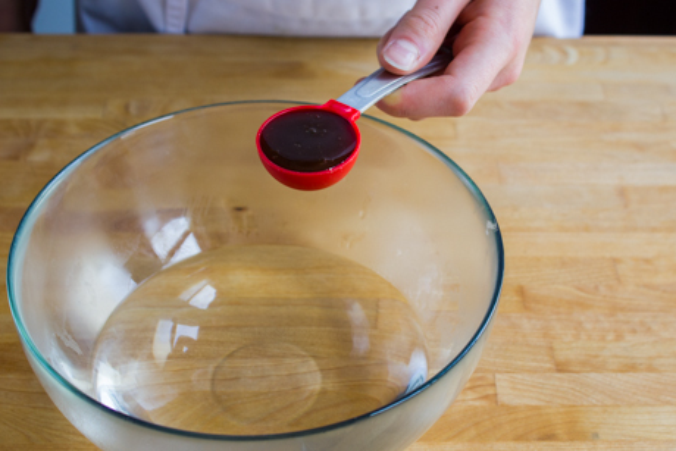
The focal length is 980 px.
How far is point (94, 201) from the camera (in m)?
0.48
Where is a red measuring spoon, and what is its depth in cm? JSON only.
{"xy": [326, 131], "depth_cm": 44.9}
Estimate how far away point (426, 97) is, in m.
0.47
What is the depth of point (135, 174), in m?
0.49
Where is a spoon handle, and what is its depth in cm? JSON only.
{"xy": [388, 83], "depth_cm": 46.9}
